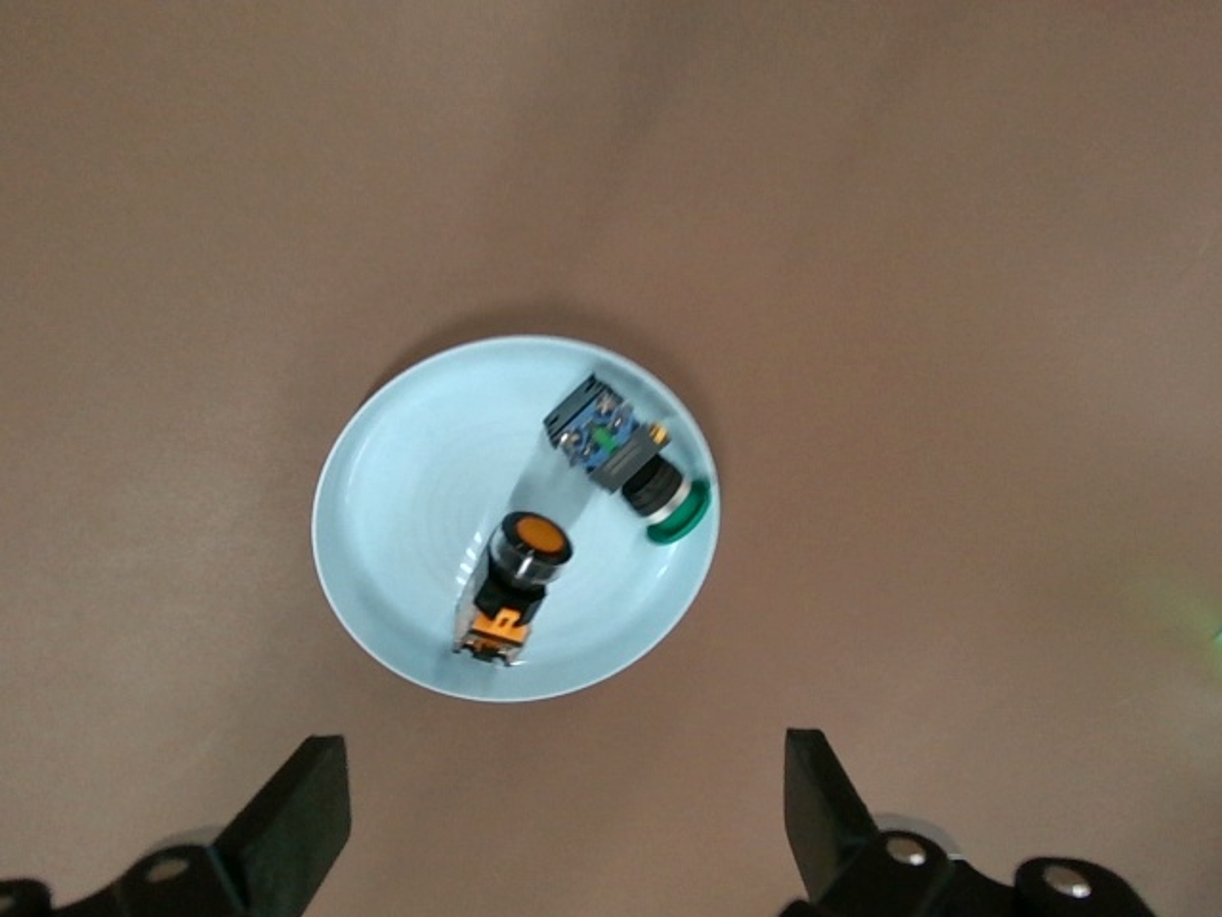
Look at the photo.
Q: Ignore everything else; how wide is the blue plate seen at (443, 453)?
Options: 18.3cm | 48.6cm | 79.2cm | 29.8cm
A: 18.3cm
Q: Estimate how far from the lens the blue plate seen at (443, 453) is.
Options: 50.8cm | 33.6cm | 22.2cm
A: 33.6cm
